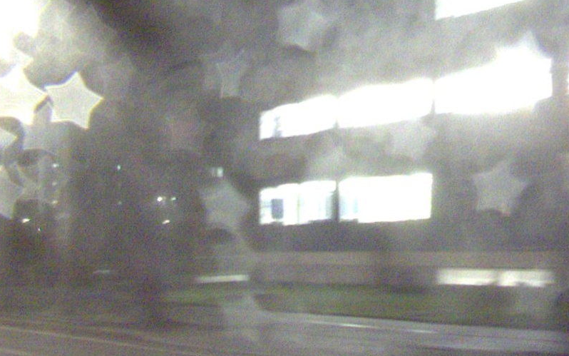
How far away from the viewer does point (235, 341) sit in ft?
38.1

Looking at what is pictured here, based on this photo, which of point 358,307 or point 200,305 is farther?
point 200,305

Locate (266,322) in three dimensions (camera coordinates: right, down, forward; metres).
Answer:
(-0.36, 2.74, 13.78)

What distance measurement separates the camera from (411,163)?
24.1 m

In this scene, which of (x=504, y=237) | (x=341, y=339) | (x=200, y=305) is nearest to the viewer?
(x=341, y=339)

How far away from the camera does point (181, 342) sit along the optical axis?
11.9 m

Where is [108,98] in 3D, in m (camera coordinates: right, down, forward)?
(-3.69, -1.62, 15.16)

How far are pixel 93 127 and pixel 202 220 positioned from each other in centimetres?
4405

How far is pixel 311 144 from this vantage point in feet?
89.3

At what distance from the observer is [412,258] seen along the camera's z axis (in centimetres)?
2396

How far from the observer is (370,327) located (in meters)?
12.9

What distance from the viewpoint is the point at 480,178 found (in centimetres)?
2628

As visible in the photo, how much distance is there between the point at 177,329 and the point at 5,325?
3.70 m

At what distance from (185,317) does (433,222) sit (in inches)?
447

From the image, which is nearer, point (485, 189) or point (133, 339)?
point (133, 339)

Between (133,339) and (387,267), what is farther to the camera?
(387,267)

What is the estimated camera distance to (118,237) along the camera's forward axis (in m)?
31.2

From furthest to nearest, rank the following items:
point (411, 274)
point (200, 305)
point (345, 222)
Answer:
point (345, 222) → point (411, 274) → point (200, 305)

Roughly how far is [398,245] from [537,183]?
6145mm

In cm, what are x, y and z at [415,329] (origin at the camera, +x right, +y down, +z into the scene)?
(231, 261, 1237)

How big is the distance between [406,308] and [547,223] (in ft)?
24.1

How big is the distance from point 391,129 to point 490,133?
12.2 ft

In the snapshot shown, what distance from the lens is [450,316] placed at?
14050 mm
